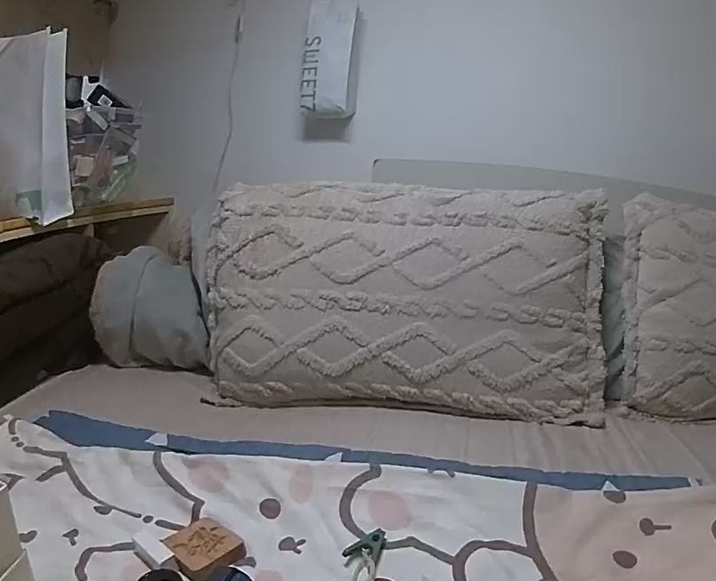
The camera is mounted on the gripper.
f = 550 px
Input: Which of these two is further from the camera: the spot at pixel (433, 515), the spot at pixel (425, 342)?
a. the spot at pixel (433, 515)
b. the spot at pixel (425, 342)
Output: b.
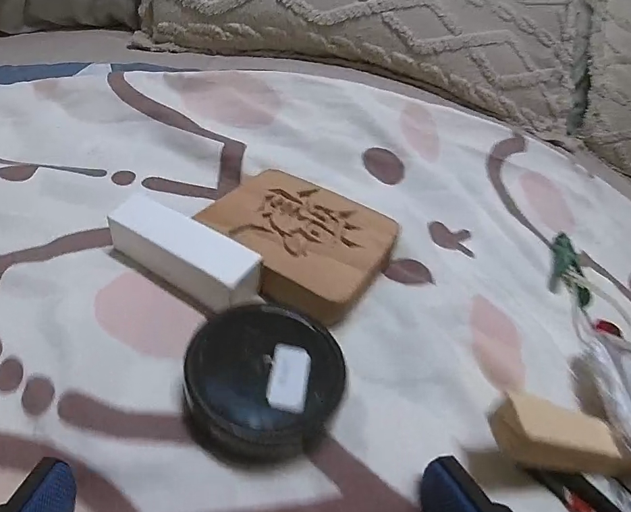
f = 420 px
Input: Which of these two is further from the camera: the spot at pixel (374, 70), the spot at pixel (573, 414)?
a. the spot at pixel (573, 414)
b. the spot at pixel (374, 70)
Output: b.
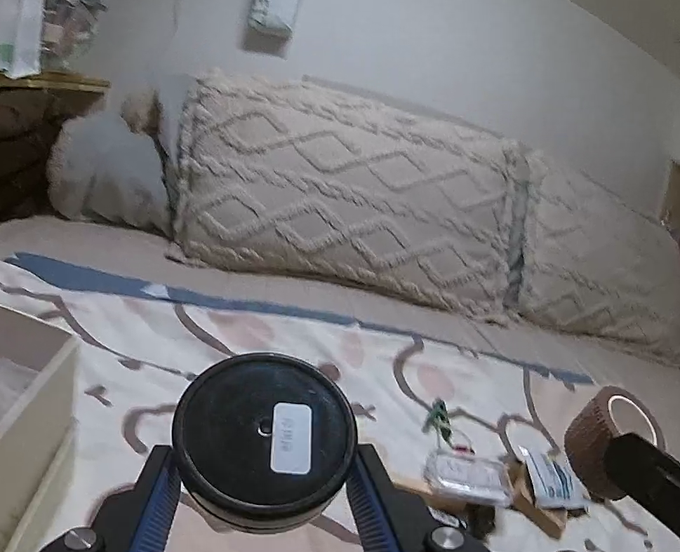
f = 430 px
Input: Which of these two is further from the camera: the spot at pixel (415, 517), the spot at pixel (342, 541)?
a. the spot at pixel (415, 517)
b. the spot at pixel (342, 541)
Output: b.
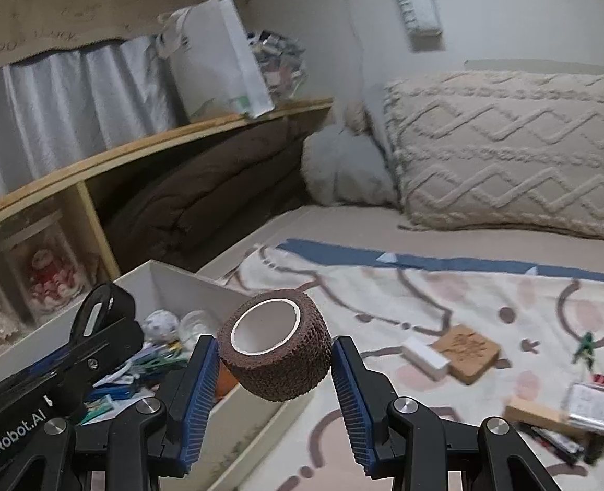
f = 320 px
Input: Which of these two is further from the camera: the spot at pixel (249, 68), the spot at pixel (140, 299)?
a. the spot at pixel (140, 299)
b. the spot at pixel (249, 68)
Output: b.
